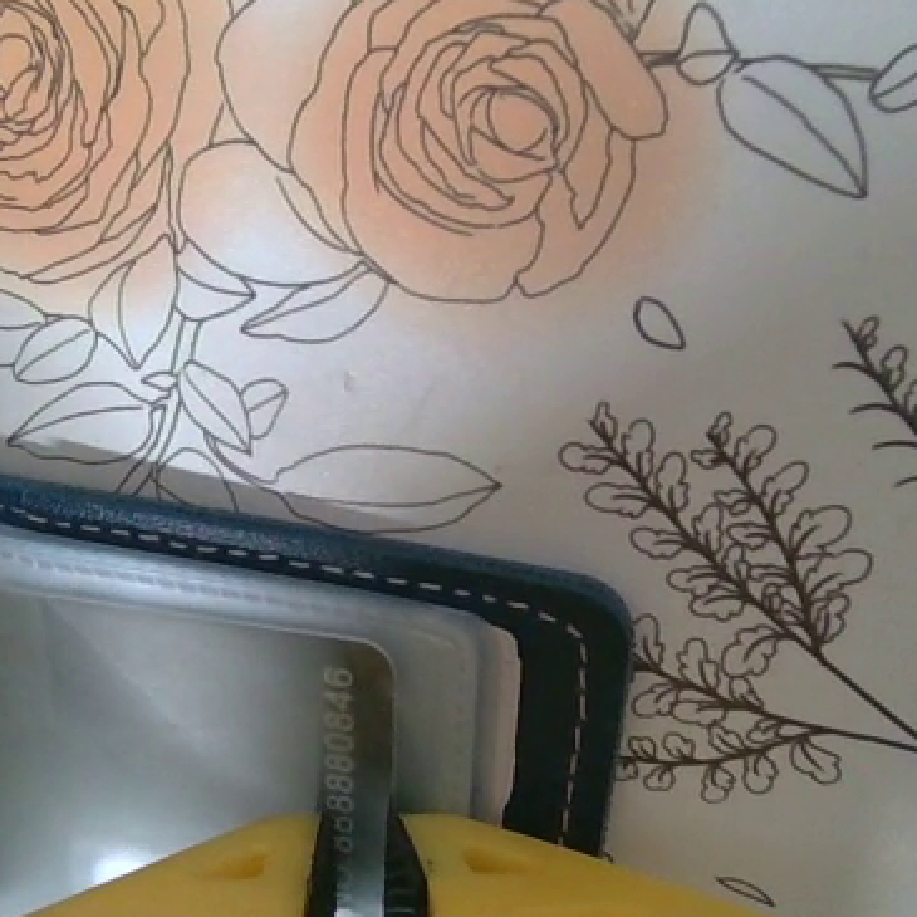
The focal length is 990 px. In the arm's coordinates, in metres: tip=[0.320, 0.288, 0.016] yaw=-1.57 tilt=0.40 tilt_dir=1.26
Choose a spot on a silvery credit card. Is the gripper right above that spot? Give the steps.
Silvery credit card: pixel (174, 734)
Where the gripper would land: (372, 849)
Offset right in the image: about -0.020 m
Offset up in the image: about 0.009 m
Image right, in the arm's axes = (cos(yaw), sin(yaw)) = (cos(-1.57), sin(-1.57)) = (0.001, -1.000)
Image up, in the arm's axes = (-sin(yaw), cos(yaw)) = (1.000, 0.001)
Move = offset right * image right + offset up * image up = -0.020 * (0.001, -1.000) + 0.009 * (1.000, 0.001) = (0.009, 0.020) m
New position = tip + move = (0.320, 0.288) + (0.009, 0.020) = (0.329, 0.308) m
Distance to move = sqrt(0.009^2 + 0.020^2) = 0.022 m
Lined up (within 0.02 m)? 0.022 >= 0.02, so no
